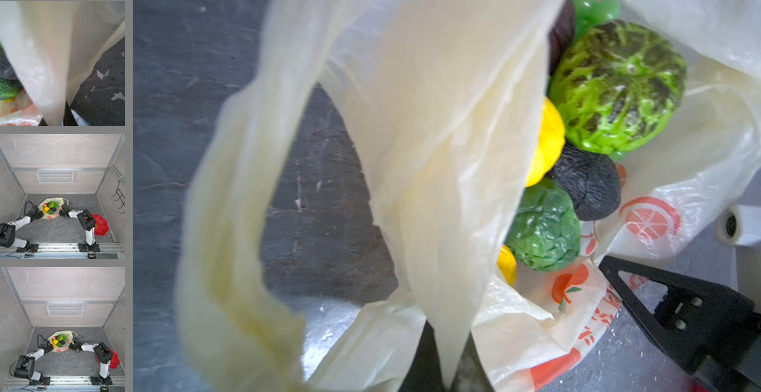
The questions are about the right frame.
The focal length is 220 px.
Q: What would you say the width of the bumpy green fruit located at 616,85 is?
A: ~6.7 centimetres
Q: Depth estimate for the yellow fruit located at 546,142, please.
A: ~11.1 centimetres
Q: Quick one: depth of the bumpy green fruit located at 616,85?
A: ~11.7 centimetres
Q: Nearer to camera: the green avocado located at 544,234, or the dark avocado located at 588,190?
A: The green avocado
